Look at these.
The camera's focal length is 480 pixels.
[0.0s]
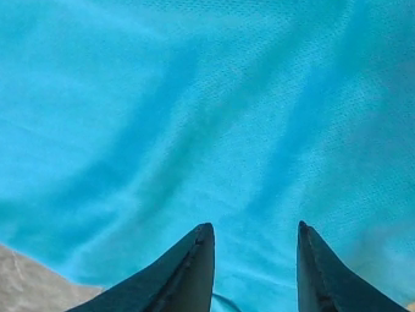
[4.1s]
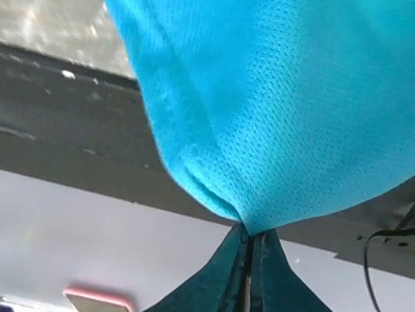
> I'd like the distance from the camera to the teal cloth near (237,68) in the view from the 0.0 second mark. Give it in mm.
Close to 202 mm.
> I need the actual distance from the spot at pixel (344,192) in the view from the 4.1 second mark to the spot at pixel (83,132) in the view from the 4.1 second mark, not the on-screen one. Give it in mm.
roughly 188 mm
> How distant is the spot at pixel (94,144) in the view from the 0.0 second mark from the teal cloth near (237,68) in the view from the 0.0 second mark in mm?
Approximately 101 mm.
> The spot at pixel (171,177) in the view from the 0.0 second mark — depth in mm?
256 mm or so.
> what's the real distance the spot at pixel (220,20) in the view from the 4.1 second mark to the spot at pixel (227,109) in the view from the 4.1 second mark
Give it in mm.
About 28 mm apart.
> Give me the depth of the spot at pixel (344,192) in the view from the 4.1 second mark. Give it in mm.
It's 131 mm away.
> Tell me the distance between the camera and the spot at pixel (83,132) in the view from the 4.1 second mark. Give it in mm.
283 mm or so.
